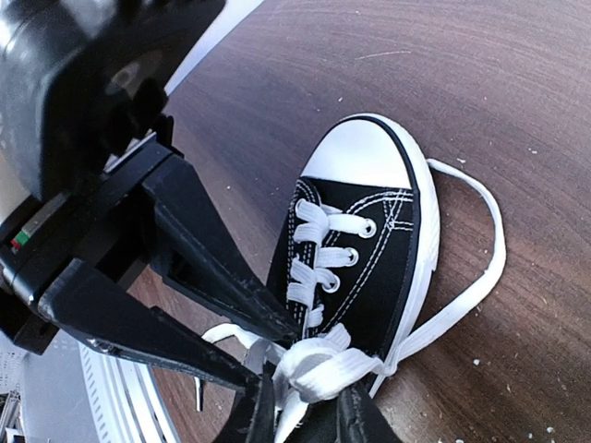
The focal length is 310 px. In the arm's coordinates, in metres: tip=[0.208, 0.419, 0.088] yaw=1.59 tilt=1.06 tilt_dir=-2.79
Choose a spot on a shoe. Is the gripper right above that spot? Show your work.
Shoe: at (354, 265)
Spot straight below the gripper: (305, 387)
Gap right in the picture ≈ 0.003 m
Gap up in the picture ≈ 0.058 m
Picture right, in the arm's axes = (cos(yaw), sin(yaw)) = (cos(1.59), sin(1.59)) = (-0.019, 1.000)
Picture up, in the arm's axes = (-sin(yaw), cos(yaw)) = (-1.000, -0.019)
Move = gap right * picture right + gap up * picture up = 0.003 * (-0.019, 1.000) + 0.058 * (-1.000, -0.019) = (-0.058, 0.002) m
Target = tip + move = (0.208, 0.419) + (-0.058, 0.002) = (0.150, 0.421) m
Length of the move = sqrt((-0.058)^2 + 0.002^2) = 0.058 m
Lined up (within 0.02 m)? 0.058 >= 0.02, so no
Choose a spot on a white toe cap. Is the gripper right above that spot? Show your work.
White toe cap: at (357, 152)
Spot straight below the gripper: (305, 387)
Gap right in the picture ≈ 0.018 m
Gap up in the picture ≈ 0.117 m
Picture right, in the arm's axes = (cos(yaw), sin(yaw)) = (cos(1.59), sin(1.59)) = (-0.019, 1.000)
Picture up, in the arm's axes = (-sin(yaw), cos(yaw)) = (-1.000, -0.019)
Move = gap right * picture right + gap up * picture up = 0.018 * (-0.019, 1.000) + 0.117 * (-1.000, -0.019) = (-0.117, 0.016) m
Target = tip + move = (0.208, 0.419) + (-0.117, 0.016) = (0.091, 0.435) m
Length of the move = sqrt((-0.117)^2 + 0.016^2) = 0.118 m
Lined up (within 0.02 m)? 0.118 >= 0.02, so no
